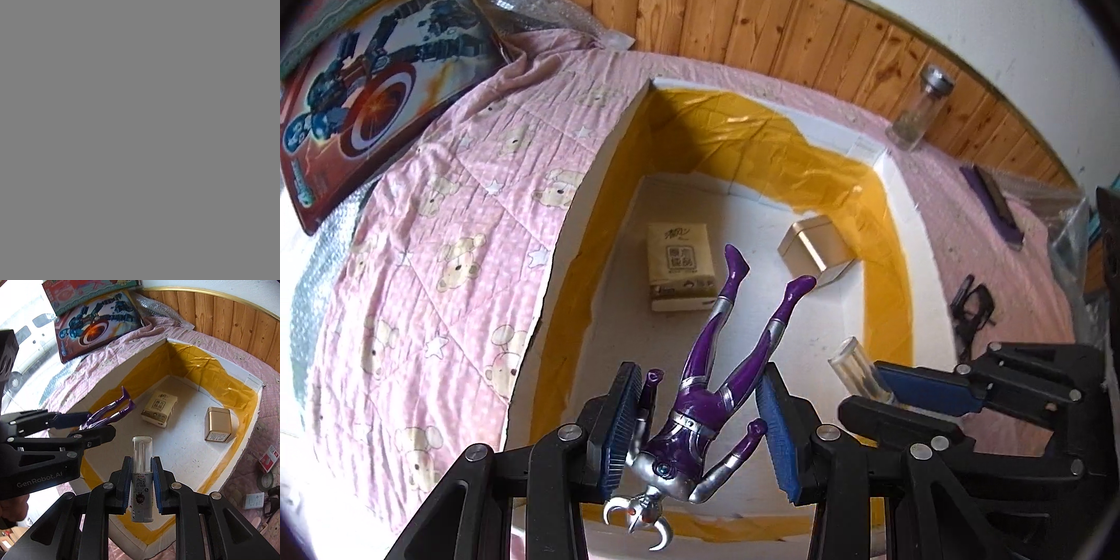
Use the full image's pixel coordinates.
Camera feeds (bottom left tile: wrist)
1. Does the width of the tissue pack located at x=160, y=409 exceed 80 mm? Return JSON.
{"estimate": false}
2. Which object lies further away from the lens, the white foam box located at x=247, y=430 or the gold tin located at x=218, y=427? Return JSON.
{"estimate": "gold tin"}
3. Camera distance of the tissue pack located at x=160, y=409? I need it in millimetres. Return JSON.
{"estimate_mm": 266}
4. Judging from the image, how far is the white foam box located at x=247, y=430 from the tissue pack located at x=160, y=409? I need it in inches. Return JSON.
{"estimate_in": 6.9}
